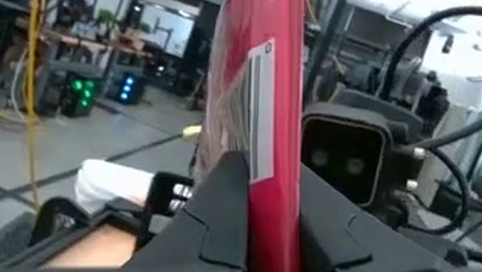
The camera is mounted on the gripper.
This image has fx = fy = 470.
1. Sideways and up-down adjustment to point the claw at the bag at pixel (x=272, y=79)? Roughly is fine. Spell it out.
Zero centimetres right / three centimetres up.
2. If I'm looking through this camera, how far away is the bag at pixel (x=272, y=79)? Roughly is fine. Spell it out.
Nine centimetres.
